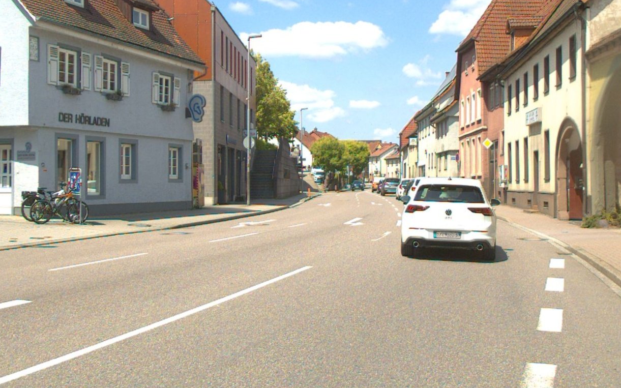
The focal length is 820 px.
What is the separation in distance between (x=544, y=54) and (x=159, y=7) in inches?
620

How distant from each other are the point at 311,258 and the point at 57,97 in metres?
13.8

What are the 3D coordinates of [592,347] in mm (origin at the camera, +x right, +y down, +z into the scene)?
(2581, 1338, 7634)

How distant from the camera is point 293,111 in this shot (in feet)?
242

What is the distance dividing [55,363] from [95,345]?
0.67m

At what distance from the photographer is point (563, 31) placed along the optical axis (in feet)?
89.3

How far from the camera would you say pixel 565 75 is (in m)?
27.2

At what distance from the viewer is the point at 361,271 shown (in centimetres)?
1304

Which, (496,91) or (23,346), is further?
(496,91)

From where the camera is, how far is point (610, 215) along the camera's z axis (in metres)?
23.7

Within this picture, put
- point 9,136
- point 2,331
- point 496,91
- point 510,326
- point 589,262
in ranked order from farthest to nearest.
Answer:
point 496,91, point 9,136, point 589,262, point 510,326, point 2,331

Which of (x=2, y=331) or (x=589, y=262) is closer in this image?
(x=2, y=331)

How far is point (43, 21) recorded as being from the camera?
78.7 ft

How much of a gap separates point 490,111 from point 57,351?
42.2 meters

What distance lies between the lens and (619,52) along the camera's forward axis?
21833 mm

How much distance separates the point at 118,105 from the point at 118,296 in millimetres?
19380

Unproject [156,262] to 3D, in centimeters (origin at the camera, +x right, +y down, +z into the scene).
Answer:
(-266, 113, 1418)

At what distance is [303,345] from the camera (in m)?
7.53

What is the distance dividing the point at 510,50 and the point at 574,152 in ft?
52.5

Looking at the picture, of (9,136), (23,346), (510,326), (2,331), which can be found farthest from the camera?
(9,136)

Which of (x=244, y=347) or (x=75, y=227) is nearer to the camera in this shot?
(x=244, y=347)

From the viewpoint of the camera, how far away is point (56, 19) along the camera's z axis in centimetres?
2507

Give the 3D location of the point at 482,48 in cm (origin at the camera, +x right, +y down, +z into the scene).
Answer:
(1029, -830, 4930)
